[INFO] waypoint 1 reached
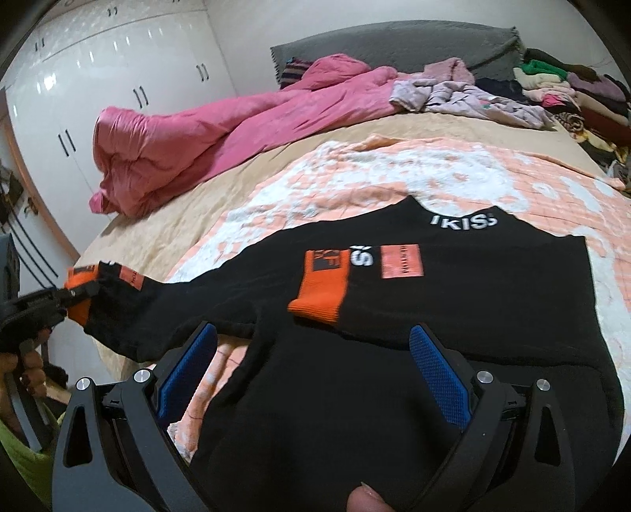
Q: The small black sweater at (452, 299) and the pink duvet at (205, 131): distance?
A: approx 83.0 cm
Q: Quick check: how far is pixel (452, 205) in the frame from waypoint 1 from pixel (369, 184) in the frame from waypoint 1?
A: That's roughly 15.0 cm.
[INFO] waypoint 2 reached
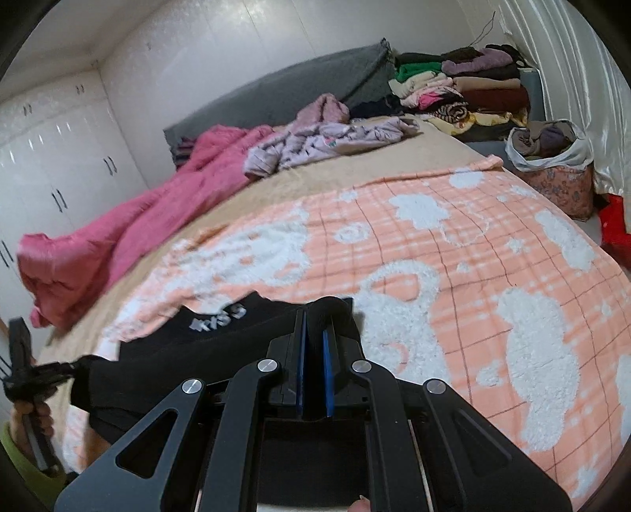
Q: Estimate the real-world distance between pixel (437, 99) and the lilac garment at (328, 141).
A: Somewhere around 87.0 cm.
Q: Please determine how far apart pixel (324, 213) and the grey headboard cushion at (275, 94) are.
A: About 169.9 cm.
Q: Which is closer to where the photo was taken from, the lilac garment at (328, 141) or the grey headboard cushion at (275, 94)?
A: The lilac garment, it seems.
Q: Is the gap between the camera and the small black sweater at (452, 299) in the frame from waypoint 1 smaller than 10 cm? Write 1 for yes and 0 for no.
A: 0
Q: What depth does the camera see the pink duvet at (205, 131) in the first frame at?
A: The depth is 67.3 cm.
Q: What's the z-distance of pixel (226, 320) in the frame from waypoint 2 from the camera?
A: Roughly 30.3 cm from the viewpoint.
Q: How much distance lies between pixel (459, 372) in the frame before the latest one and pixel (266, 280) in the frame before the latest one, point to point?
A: That's roughly 22.5 cm.
